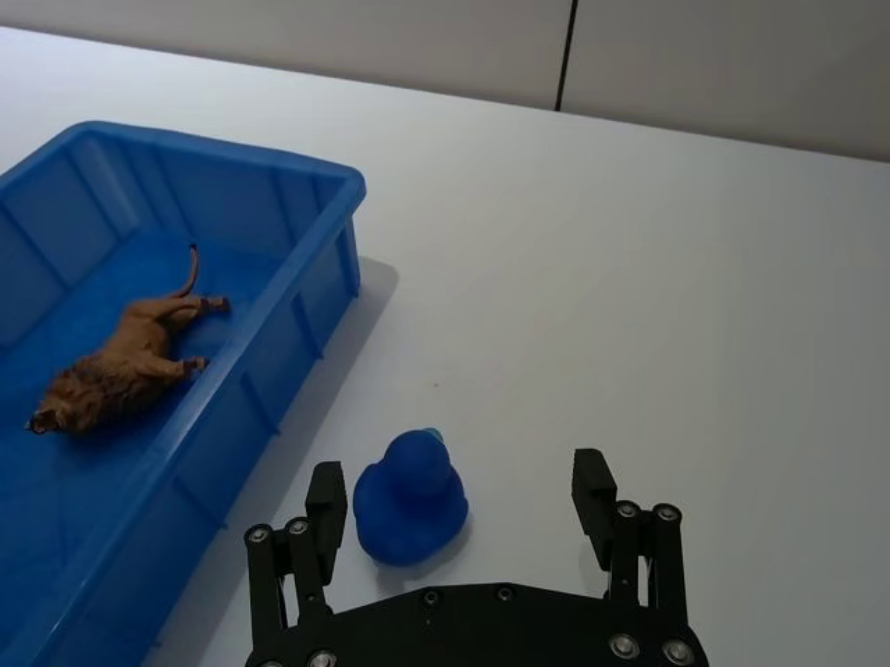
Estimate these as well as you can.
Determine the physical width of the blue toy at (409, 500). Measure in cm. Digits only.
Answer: 4.2
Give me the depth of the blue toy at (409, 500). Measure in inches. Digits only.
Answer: 8.1
